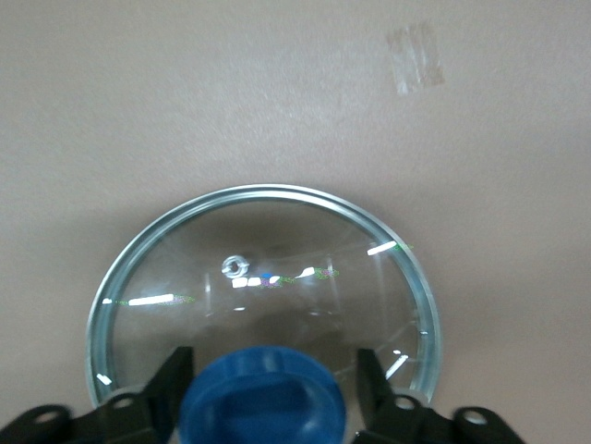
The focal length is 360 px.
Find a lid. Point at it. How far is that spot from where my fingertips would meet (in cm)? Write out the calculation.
Where the fingertips would meet: pixel (275, 361), depth ~ 16.4 cm
Lid: pixel (286, 265), depth ~ 17.4 cm
Ahead = object depth - fingertip depth = 17.4 - 16.4 = 1.0 cm
Right of the fingertips ~ 0.5 cm
Down from the fingertips ~ -4.3 cm
Straight-line distance = sqrt(ahead**2 + right**2 + down**2) = sqrt(1.0**2 + 0.5**2 + (-4.3)**2) = 4.4 cm
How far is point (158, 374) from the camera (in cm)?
13.0
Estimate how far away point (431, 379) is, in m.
0.183
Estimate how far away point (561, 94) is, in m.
0.173
